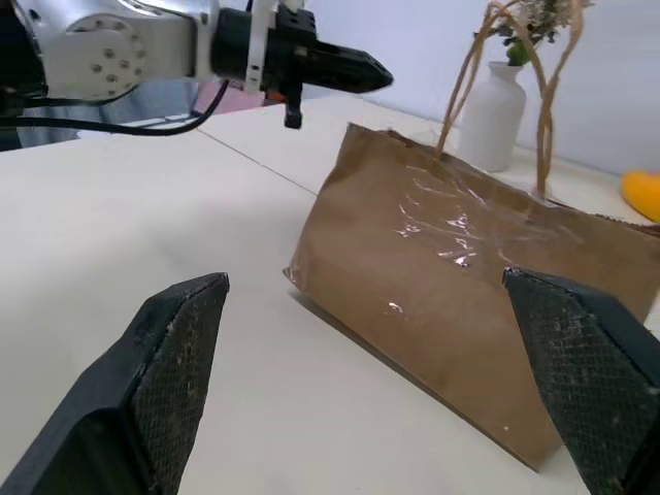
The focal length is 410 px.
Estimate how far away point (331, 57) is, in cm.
29.1
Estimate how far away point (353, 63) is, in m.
0.298
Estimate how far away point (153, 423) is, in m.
0.063
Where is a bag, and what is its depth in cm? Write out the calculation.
Location: (410, 237)
Edges: (424, 384), (512, 189)
Size in the image = sqrt((512 - 424)^2 + (384 - 189)^2) = 214 px
True size: about 12.8 cm
Distance from the camera = focal length * true size / size in the image = 410 * 12.8 / 214 = 24.5 cm
